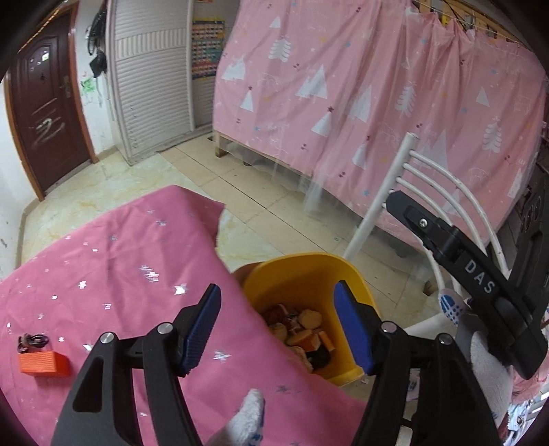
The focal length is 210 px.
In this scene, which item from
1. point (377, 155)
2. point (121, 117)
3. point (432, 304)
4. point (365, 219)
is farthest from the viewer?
point (121, 117)

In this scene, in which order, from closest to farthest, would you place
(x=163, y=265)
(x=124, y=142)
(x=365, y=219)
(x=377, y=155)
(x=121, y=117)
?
1. (x=163, y=265)
2. (x=365, y=219)
3. (x=377, y=155)
4. (x=121, y=117)
5. (x=124, y=142)

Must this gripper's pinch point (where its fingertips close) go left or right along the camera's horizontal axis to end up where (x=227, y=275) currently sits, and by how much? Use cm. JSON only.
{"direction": "left", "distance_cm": 4.8}

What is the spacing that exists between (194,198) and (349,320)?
0.298m

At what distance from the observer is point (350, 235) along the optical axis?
126.6 cm

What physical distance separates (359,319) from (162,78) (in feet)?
6.912

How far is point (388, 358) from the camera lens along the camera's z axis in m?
0.057

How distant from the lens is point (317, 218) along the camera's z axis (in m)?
1.335

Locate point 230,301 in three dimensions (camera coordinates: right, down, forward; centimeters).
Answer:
(-4.2, 6.1, 18.4)

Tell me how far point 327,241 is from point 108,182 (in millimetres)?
1892

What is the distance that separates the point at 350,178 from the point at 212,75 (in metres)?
1.803

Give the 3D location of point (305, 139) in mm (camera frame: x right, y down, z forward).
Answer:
(169, -538, 1111)

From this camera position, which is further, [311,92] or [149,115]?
[149,115]

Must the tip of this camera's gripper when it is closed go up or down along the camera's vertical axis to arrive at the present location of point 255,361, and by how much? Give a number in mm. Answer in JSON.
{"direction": "down", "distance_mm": 70}

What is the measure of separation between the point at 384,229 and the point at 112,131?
2634 mm

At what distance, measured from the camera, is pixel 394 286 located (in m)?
1.076

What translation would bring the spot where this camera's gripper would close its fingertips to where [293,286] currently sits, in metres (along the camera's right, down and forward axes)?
(0.037, 0.076, 0.302)

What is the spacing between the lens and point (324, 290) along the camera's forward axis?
0.438m

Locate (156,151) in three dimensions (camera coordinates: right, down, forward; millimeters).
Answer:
(-1176, -816, 1718)

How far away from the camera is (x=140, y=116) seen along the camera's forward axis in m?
1.362

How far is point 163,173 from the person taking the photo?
1524 mm

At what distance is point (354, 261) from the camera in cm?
116.6

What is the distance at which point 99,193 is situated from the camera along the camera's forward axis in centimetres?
131.8

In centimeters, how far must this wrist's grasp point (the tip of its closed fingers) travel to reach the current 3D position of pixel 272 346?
7.0

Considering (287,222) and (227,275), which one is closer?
(227,275)

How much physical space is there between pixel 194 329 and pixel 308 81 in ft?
4.172

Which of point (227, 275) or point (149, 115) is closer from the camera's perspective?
point (227, 275)
